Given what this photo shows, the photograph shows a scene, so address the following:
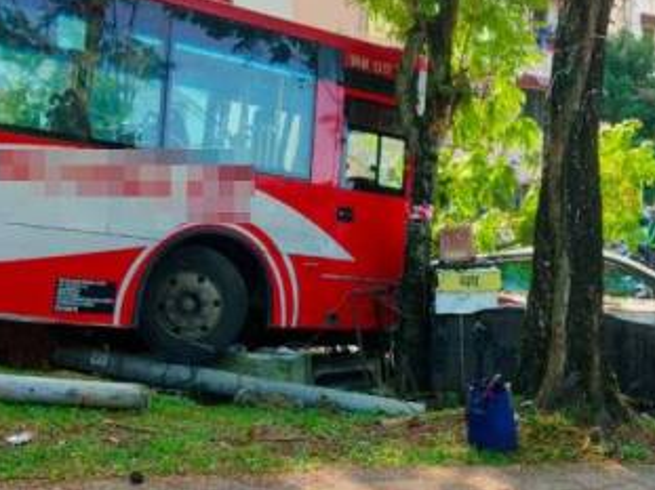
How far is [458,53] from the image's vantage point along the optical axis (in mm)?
10871

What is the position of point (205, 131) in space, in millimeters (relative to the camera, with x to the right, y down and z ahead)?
(-1002, -942, 9186)

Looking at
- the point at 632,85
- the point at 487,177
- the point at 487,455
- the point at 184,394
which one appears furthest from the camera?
the point at 632,85

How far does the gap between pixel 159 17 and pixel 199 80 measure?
59cm

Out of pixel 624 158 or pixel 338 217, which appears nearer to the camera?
pixel 338 217

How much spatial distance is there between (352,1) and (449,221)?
9.95 ft

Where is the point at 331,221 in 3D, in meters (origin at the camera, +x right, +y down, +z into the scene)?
(0.04, -0.21, 9.88)

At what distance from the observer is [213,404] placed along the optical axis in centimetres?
883

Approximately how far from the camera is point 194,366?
8984mm

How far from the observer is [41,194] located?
27.8 feet

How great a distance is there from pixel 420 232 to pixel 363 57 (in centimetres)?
171

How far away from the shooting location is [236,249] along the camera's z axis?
374 inches

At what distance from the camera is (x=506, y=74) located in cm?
1130

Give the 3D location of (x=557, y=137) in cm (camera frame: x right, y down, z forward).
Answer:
(152, -71, 711)

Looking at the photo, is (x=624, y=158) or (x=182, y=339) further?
(x=624, y=158)

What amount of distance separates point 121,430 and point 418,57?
16.0 feet

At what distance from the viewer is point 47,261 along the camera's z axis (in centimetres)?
849

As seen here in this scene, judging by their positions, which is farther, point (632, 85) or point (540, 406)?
point (632, 85)

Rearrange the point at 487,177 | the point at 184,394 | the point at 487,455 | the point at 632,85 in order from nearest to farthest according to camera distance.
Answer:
the point at 487,455 < the point at 184,394 < the point at 487,177 < the point at 632,85

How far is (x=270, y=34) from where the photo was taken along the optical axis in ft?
31.2

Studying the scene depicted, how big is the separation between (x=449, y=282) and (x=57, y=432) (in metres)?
4.08

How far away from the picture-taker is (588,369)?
23.1 feet

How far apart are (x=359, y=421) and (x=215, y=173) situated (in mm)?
2623
